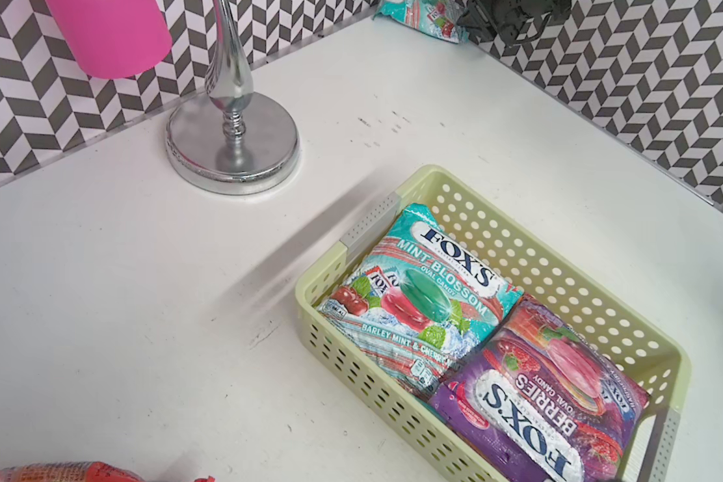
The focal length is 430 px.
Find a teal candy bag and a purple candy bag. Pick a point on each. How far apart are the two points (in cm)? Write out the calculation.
Teal candy bag: pixel (420, 304), depth ≈ 36.5 cm
Purple candy bag: pixel (538, 401), depth ≈ 33.7 cm
Difference in the image plane ≈ 10.8 cm
Depth difference = 36.5 - 33.7 = 2.8 cm
Distance = √(difference in the image plane² + depth difference²) = √(10.8² + 2.8²) = 11.2 cm
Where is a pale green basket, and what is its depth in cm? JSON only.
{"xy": [481, 227], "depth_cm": 44.2}
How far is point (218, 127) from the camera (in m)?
0.491
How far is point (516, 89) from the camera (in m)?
0.696
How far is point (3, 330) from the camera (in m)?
0.357
